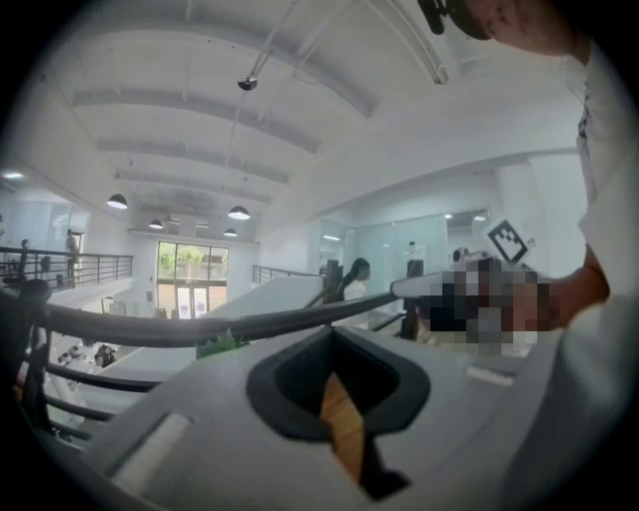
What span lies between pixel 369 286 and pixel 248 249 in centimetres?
517.7

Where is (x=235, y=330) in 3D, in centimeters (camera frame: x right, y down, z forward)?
(-28.3, 23.9, 38.7)

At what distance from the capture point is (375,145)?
1.842 meters

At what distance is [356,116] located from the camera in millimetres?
1923

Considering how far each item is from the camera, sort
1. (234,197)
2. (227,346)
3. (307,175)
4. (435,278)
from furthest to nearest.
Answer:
(234,197)
(307,175)
(227,346)
(435,278)

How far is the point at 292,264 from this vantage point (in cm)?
406.4

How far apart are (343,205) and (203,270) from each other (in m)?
6.482

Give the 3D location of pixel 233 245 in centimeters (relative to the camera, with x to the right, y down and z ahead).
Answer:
(-397.4, -32.8, 570.9)

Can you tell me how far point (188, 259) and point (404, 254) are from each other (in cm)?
783.9

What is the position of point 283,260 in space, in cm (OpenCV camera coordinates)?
(-137.9, 25.2, 452.1)

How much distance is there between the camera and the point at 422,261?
4.862 feet

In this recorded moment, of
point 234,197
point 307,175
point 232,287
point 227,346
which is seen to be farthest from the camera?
point 232,287

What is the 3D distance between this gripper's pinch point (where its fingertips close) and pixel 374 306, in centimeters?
88.6

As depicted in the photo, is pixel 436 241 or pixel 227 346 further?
pixel 436 241

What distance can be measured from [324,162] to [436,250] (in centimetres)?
299.7

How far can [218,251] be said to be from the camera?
563.8cm

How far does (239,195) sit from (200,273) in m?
3.814

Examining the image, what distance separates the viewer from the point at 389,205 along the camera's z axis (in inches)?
148.00

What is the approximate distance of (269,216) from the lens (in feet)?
16.930

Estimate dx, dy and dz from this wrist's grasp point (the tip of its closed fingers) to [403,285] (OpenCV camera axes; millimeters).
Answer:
(94, -9, 77)

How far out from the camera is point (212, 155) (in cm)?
286.9

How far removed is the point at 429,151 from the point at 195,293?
8.376 m

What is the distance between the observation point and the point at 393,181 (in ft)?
5.301

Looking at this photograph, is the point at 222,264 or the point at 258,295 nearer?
the point at 258,295

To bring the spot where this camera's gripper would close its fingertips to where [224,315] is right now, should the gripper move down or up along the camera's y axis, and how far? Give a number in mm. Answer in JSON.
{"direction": "down", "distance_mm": 725}

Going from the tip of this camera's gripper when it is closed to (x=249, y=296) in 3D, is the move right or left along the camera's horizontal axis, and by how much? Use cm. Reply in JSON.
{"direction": "left", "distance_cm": 102.6}

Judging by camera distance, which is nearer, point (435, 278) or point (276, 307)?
point (435, 278)
